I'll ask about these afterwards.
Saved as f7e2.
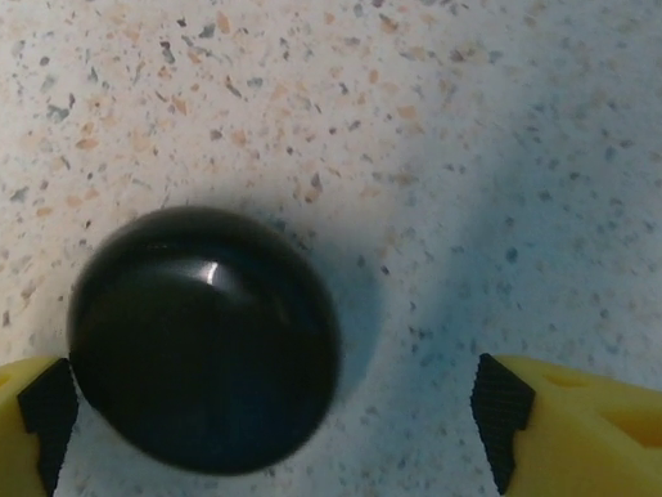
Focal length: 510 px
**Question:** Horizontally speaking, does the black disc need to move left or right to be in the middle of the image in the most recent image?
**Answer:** right

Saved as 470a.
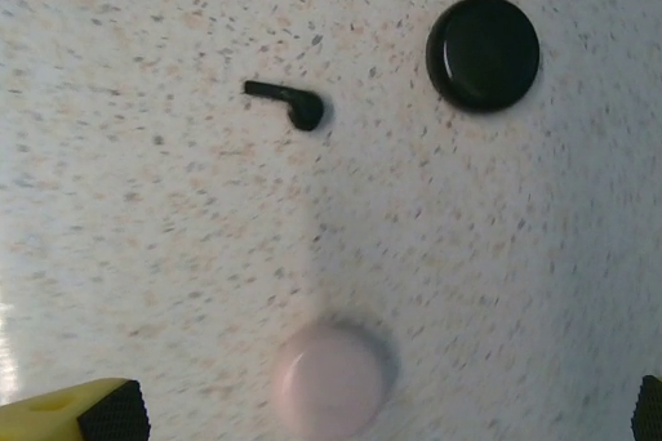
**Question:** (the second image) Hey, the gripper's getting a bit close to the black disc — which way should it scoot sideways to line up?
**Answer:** right

